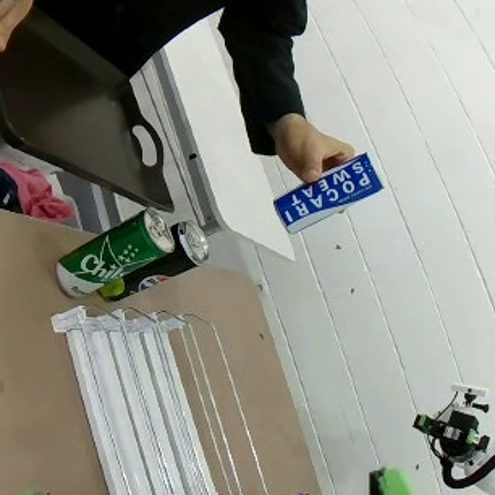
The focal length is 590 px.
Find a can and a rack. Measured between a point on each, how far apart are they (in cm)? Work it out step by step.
Can: at (143, 238), depth ≈ 58.2 cm
Rack: at (146, 400), depth ≈ 69.4 cm
Offset across the image ≈ 18.0 cm
Depth offset = 69.4 - 58.2 = 11.2 cm
Straight-line distance = √(offset across the image² + depth offset²) = √(18.0² + 11.2²) = 21.2 cm
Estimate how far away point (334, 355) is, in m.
2.132
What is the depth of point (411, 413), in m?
2.017
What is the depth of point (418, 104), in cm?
208.8
